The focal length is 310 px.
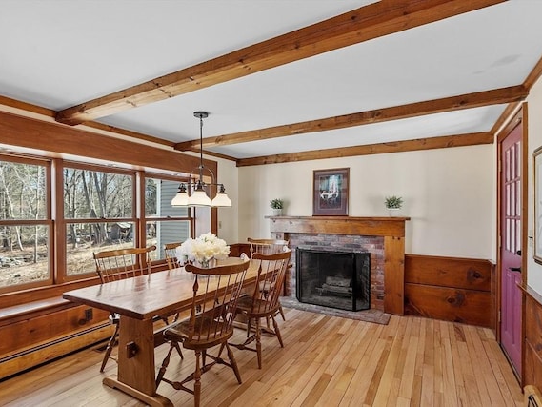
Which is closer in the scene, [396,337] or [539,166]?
[539,166]

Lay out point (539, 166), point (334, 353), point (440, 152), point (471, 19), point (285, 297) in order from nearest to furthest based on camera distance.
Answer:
point (471, 19) → point (539, 166) → point (334, 353) → point (440, 152) → point (285, 297)

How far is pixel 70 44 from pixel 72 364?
107 inches

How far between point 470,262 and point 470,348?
1.09m

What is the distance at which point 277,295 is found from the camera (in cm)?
306

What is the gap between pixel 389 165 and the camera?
4.36m

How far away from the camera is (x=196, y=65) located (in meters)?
2.03

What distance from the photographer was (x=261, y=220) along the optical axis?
17.6 ft

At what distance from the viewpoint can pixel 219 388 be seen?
8.05 feet

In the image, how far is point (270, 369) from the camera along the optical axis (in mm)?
2760

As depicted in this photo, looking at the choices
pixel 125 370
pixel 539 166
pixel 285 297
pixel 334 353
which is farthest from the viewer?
pixel 285 297

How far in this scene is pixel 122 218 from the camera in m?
3.95

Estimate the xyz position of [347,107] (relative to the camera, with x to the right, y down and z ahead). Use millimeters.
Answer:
(719, -909, 2890)

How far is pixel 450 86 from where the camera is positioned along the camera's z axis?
2.39 meters

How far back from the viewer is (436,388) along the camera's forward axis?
8.07ft

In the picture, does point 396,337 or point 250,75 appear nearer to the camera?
point 250,75

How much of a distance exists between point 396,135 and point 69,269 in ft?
13.8

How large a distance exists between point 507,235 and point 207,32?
10.8 ft

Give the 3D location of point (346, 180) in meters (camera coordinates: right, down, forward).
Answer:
(1.13, -0.35, 4.62)

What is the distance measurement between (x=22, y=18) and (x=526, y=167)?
337 cm

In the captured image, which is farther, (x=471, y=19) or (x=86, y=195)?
(x=86, y=195)

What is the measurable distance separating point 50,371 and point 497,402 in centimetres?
367

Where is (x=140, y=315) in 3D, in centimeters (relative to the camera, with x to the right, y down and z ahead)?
(-83, 71, 193)
